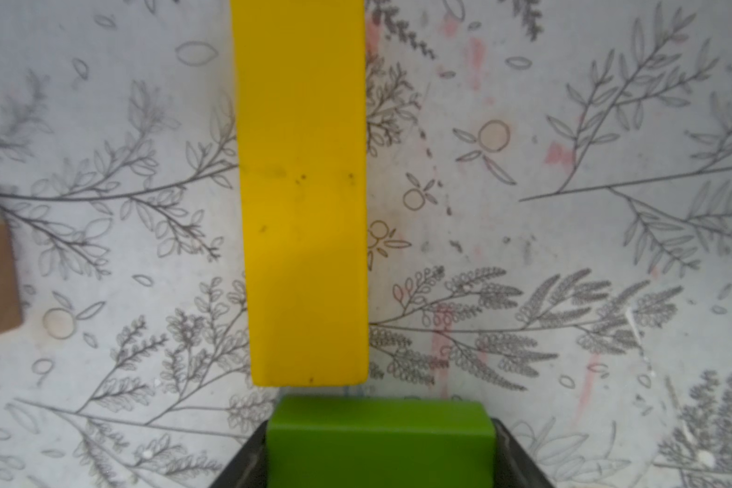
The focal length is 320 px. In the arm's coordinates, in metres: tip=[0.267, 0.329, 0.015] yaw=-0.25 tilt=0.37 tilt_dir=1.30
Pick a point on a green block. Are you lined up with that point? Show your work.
Green block: at (373, 464)
Spot straight below the gripper: (381, 437)
Offset right in the image: about -0.001 m
Offset up in the image: about 0.002 m
Image right, in the arm's axes = (cos(yaw), sin(yaw)) = (cos(-0.25), sin(-0.25)) = (0.969, -0.247)
Image up, in the arm's axes = (-sin(yaw), cos(yaw)) = (0.247, 0.969)
Move = offset right * image right + offset up * image up = -0.001 * (0.969, -0.247) + 0.002 * (0.247, 0.969) = (0.000, 0.002) m
Goal = tip + move = (0.267, 0.329) + (0.000, 0.002) = (0.267, 0.331) m
Distance to move = sqrt(0.000^2 + 0.002^2) = 0.002 m
Lined up (within 0.02 m)? 0.002 < 0.02, so yes
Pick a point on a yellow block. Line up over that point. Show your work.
Yellow block: at (295, 19)
Spot straight below the gripper: (381, 437)
Offset right in the image: about -0.019 m
Offset up in the image: about 0.102 m
Image right, in the arm's axes = (cos(yaw), sin(yaw)) = (cos(-0.25), sin(-0.25)) = (0.969, -0.247)
Image up, in the arm's axes = (-sin(yaw), cos(yaw)) = (0.247, 0.969)
Move = offset right * image right + offset up * image up = -0.019 * (0.969, -0.247) + 0.102 * (0.247, 0.969) = (0.007, 0.104) m
Goal = tip + move = (0.267, 0.329) + (0.007, 0.104) = (0.274, 0.433) m
Distance to move = sqrt(0.007^2 + 0.104^2) = 0.104 m
Lined up already (within 0.02 m)? 0.104 >= 0.02, so no
